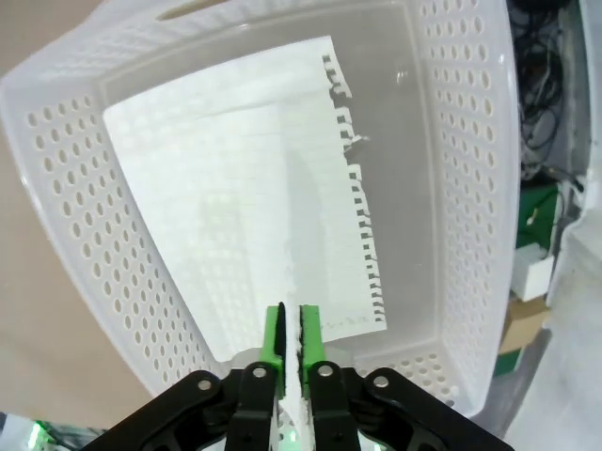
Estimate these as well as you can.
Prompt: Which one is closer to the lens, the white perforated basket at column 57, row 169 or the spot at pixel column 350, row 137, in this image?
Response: It looks like the white perforated basket at column 57, row 169 is nearer.

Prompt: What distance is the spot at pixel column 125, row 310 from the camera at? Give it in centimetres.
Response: Maybe 17.1 centimetres.

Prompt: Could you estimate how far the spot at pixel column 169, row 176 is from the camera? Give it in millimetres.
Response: Roughly 192 millimetres from the viewpoint.

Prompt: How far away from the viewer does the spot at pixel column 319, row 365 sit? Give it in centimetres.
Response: About 10.3 centimetres from the camera.

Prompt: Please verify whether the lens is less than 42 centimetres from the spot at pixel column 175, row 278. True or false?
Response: true

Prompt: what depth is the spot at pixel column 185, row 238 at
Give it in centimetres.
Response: It's 21.2 centimetres away.

